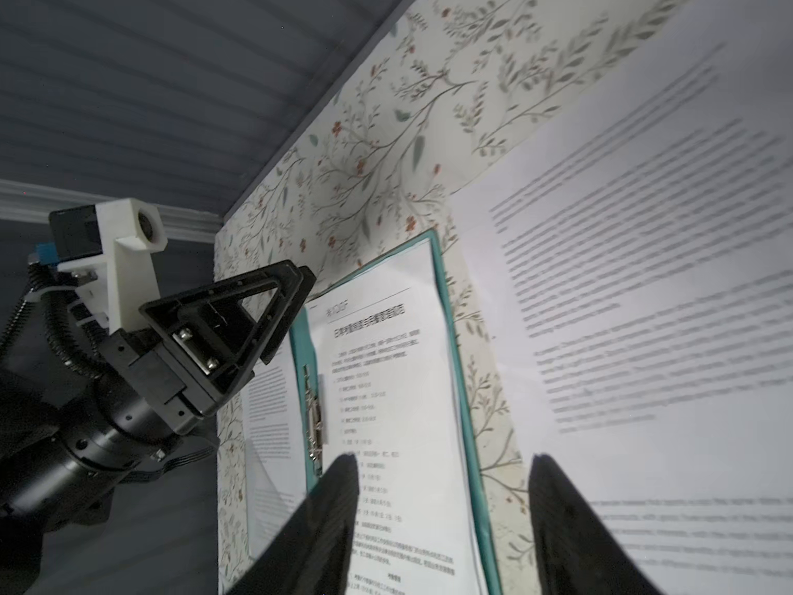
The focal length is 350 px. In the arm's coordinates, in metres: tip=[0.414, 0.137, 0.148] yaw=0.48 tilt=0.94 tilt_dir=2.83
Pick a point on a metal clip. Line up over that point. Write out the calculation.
Metal clip: at (315, 425)
Where the gripper would land: (609, 400)
Gap right in the picture: about -0.324 m
Gap up in the picture: about -0.062 m
Picture right, in the arm's axes = (cos(yaw), sin(yaw)) = (cos(0.48), sin(0.48)) = (0.887, 0.462)
Picture up, in the arm's axes = (-sin(yaw), cos(yaw)) = (-0.462, 0.887)
Move = gap right * picture right + gap up * picture up = -0.324 * (0.887, 0.462) + (-0.062) * (-0.462, 0.887) = (-0.259, -0.205) m
Goal = tip + move = (0.414, 0.137) + (-0.259, -0.205) = (0.155, -0.068) m
Distance to move = sqrt((-0.259)^2 + (-0.205)^2) = 0.330 m
Lined up before moving (within 0.02 m)? 0.330 >= 0.02, so no
